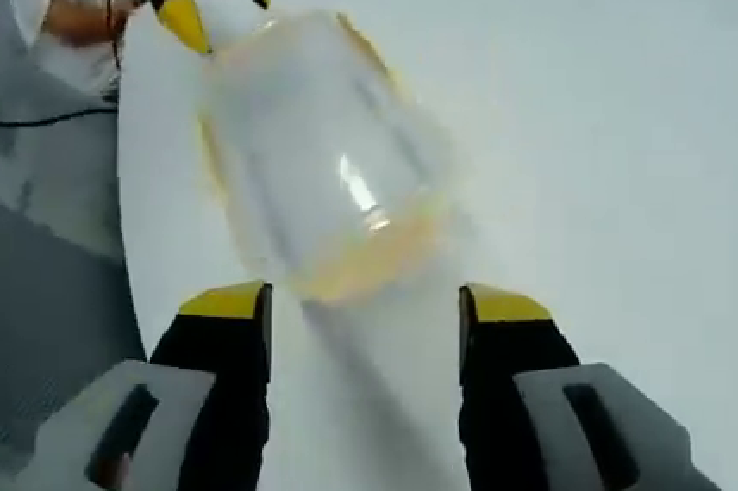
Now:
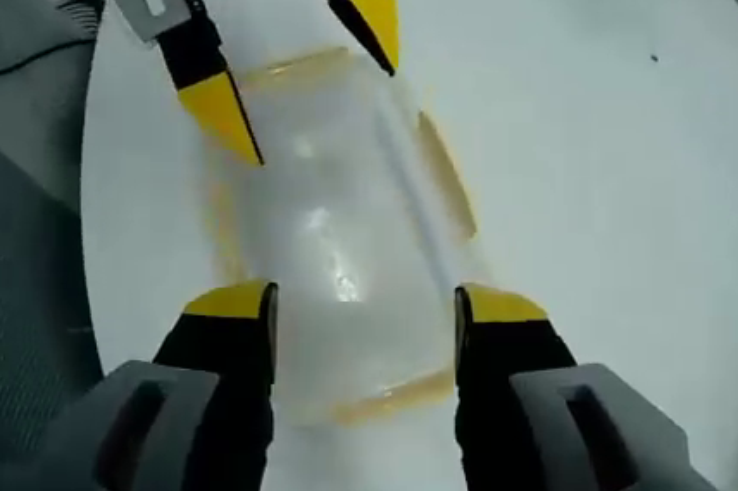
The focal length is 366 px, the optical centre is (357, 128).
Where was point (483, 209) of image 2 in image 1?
[461, 110]
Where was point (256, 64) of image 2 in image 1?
[248, 71]
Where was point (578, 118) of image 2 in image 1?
[538, 14]
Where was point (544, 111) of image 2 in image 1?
[501, 19]
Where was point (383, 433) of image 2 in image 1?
[415, 353]
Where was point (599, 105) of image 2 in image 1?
out of view
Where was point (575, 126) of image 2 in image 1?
[536, 21]
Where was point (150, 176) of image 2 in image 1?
[178, 178]
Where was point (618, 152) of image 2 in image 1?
[590, 28]
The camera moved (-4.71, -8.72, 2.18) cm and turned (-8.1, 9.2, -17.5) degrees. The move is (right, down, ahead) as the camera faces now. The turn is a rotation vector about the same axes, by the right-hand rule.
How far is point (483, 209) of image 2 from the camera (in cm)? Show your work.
Match in image 1: (461, 110)
Lens distortion: too large to triangulate
Depth by eye ≈ 23.6 cm
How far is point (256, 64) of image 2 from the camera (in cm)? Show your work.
Match in image 1: (248, 71)
Lens distortion: small
Without the rotation = (248, 71) rotated by (8.1, -9.2, 17.5) degrees = (209, -31)
Parallax in y = -31 − 64 = -95 px
Pixels from centre = -31 − 128 = -159 px
Depth = (focal length × move down − pixels from centre × move ahead) / parallax = (366 × (-8.72) − (-159) × 2.18) / (-95) = (-3191.52 − (-346.62)) / (-95) = -2844.9 / (-95) = 29.9 cm
